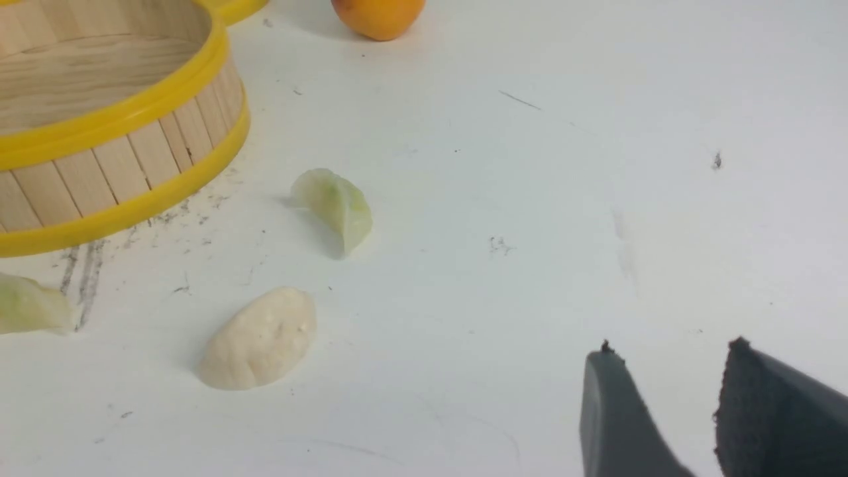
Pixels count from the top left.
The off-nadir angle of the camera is 48 degrees.
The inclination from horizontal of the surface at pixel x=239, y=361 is 64 degrees.
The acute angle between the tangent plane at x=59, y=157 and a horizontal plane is 87 degrees.
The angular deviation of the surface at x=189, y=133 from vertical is 4 degrees.
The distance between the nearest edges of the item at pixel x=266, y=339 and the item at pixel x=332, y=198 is 4.6 cm.
